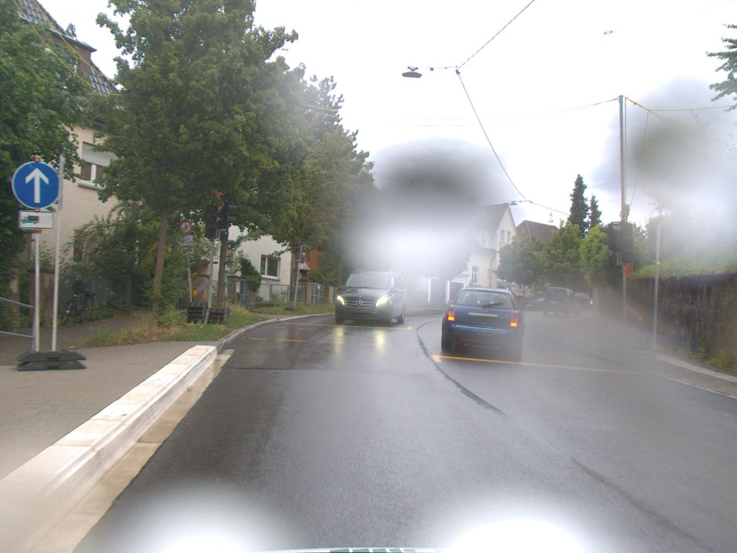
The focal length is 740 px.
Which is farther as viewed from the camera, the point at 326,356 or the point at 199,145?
the point at 199,145

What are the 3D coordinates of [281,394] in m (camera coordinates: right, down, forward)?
(-1.08, 1.40, 9.22)

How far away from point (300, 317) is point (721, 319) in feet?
51.1

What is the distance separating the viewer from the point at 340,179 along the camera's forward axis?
106ft

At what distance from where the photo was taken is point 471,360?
14.4 meters

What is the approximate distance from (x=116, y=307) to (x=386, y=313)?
342 inches

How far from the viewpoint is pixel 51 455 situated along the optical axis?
5.17m

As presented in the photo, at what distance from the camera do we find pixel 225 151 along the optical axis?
1464 cm

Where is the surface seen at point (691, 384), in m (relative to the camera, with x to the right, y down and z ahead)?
(5.67, 1.80, 13.23)

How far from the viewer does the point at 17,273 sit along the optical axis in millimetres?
17232

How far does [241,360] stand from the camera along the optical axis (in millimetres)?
12380

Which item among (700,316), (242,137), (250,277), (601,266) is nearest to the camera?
(242,137)

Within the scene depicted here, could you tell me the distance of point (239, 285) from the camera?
34.9 metres

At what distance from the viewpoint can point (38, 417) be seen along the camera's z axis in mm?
6466

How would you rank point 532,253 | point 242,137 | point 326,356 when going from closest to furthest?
point 326,356 → point 242,137 → point 532,253

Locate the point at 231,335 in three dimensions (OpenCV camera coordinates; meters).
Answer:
(-2.97, 1.20, 15.98)

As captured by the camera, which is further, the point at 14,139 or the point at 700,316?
the point at 700,316

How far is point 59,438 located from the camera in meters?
5.73

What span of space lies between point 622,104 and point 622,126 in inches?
21.1

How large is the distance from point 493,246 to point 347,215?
42.0 m

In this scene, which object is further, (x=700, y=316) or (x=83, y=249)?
(x=83, y=249)

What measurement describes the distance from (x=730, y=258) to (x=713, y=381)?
581 centimetres

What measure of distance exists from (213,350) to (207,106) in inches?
182
